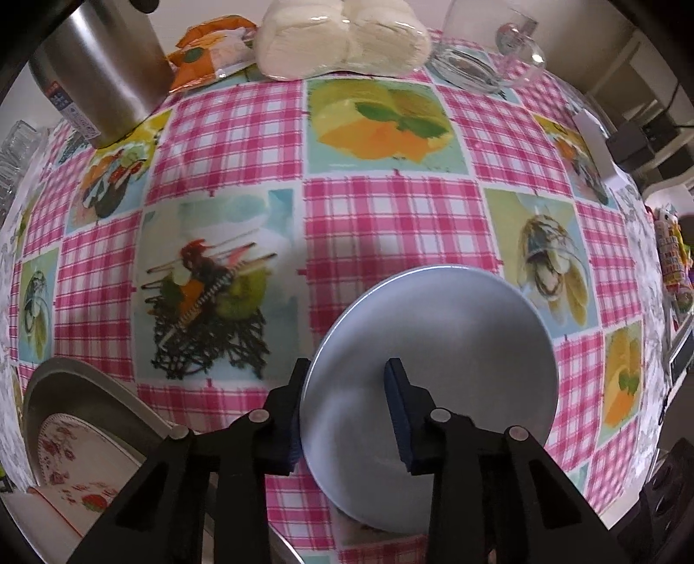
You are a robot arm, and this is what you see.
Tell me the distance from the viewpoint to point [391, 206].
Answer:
6.1 in
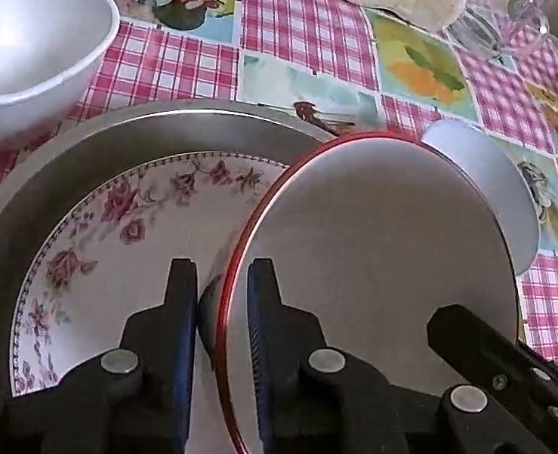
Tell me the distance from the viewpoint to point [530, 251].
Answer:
11.0 in
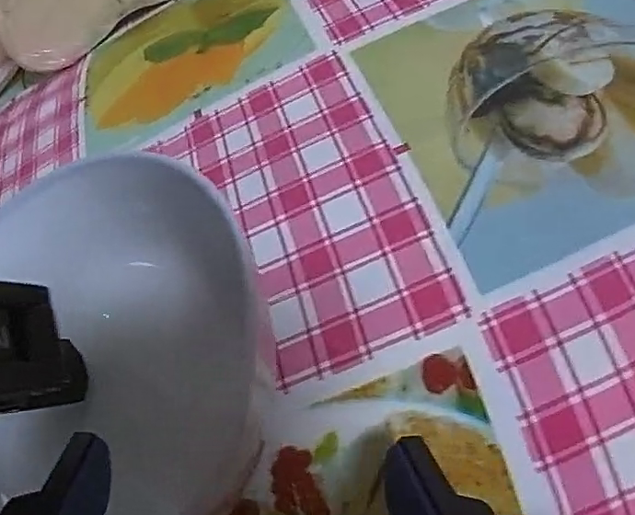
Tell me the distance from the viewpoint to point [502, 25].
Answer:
7.4 in
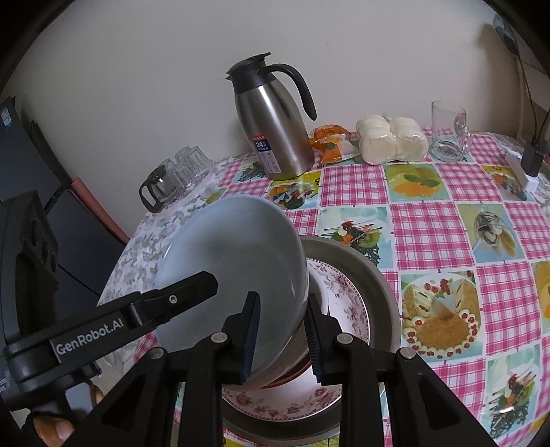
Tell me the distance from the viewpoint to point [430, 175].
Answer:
12.1 in
